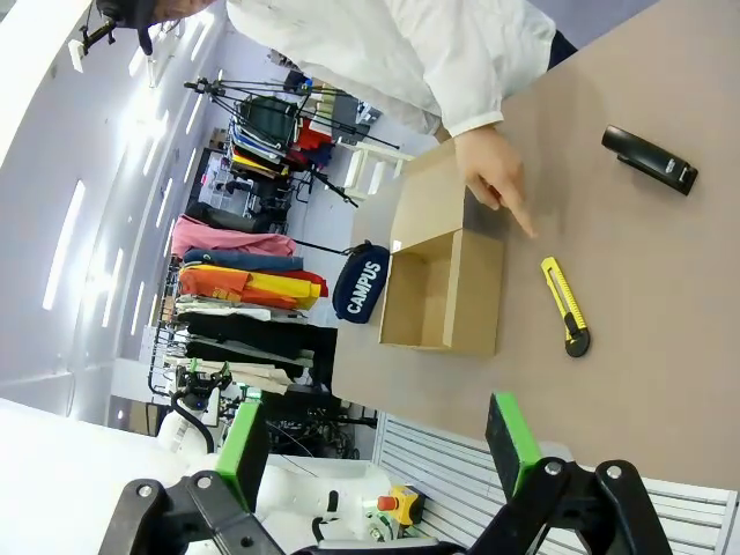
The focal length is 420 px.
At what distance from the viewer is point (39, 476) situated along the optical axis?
1.288 metres

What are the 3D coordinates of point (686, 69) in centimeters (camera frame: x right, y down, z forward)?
(38.3, -26.3, 35.4)

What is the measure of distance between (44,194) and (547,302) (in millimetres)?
3117

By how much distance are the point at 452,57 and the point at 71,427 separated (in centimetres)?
209.0

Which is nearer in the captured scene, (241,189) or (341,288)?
(341,288)

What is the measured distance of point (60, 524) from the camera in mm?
1223

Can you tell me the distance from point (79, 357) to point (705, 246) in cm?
480.4

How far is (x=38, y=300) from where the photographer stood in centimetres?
246.5

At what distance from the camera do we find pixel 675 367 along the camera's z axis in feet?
1.135

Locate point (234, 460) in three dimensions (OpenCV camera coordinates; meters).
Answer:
(-0.037, 0.047, 0.103)

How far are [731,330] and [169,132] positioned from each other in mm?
6220

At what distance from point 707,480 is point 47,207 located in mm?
3443

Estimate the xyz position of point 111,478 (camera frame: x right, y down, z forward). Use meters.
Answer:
(-1.150, 0.848, 1.482)

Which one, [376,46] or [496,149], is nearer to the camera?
[496,149]

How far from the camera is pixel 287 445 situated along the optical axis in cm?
312.4

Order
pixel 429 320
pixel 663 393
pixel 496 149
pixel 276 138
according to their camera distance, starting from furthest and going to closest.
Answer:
1. pixel 276 138
2. pixel 429 320
3. pixel 496 149
4. pixel 663 393

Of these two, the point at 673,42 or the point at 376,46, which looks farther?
the point at 376,46

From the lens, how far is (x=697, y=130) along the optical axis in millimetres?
346

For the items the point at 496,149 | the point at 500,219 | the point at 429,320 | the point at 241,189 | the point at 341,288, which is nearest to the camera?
the point at 496,149

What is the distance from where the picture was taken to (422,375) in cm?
79.5

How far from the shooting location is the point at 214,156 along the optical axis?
18.946 feet

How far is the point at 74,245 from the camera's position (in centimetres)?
307.8

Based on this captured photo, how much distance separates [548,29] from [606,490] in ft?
2.850
